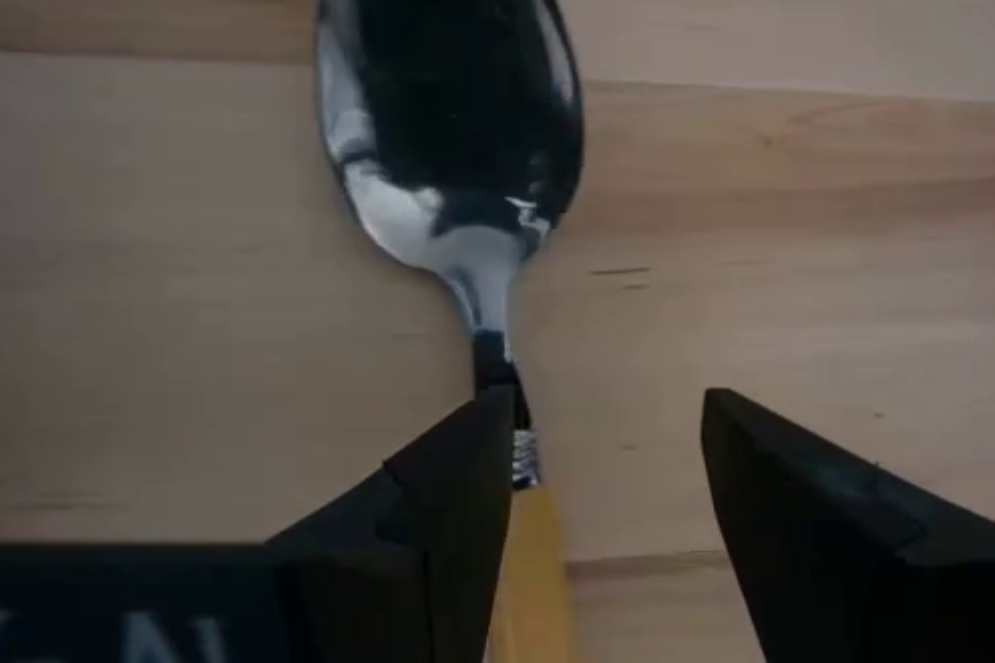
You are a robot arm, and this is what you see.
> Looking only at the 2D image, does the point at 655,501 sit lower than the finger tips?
Yes.
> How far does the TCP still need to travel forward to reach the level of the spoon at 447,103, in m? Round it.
About 0.02 metres.
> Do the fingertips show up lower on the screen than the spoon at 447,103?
Yes.
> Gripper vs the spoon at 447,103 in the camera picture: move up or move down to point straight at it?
Up.
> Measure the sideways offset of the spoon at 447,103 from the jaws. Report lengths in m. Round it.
0.03 metres to the left.
